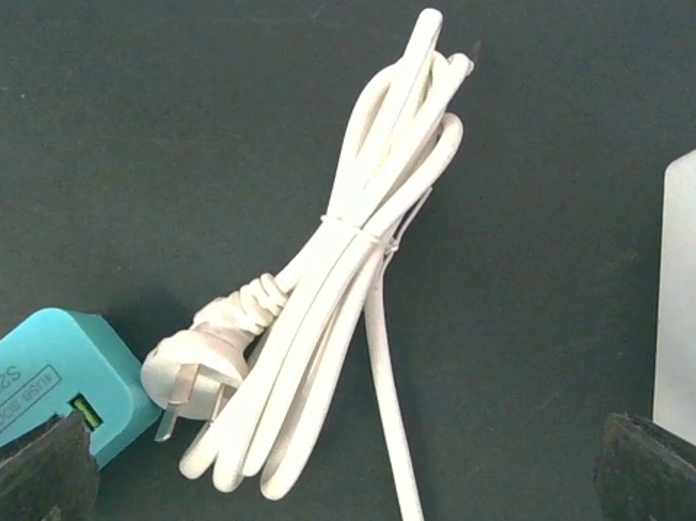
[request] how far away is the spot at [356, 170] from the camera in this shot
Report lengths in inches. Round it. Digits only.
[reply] 8
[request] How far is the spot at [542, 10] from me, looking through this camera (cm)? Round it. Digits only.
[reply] 25
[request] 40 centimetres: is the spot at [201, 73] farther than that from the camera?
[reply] No.
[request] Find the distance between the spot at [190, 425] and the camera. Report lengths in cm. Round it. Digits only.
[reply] 21
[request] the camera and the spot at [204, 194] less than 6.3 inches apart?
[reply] No.
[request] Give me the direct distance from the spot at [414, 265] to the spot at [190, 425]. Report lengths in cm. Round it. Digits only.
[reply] 10
